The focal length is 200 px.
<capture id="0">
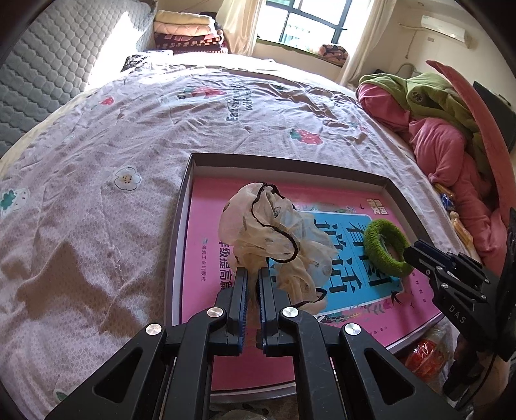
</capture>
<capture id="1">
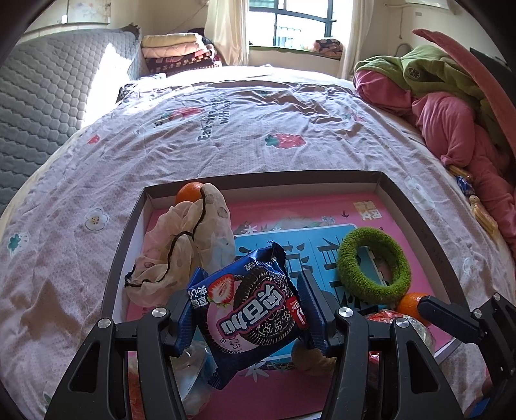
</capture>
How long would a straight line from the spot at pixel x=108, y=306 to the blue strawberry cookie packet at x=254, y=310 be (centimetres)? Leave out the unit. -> 11.8
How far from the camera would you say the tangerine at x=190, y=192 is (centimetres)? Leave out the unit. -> 18.2
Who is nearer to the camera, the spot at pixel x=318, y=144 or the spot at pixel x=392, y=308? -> spot at pixel x=392, y=308
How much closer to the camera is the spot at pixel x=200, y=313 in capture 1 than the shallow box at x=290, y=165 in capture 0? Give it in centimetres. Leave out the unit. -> 15.4
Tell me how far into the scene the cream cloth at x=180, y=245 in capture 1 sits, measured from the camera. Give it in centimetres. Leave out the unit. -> 12.5
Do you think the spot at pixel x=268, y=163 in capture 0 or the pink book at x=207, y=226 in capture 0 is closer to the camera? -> pink book at x=207, y=226 in capture 0
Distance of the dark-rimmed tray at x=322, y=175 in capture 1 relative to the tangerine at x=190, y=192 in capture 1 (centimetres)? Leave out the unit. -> 15.0
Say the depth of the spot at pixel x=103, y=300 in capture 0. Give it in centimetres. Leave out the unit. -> 11.8
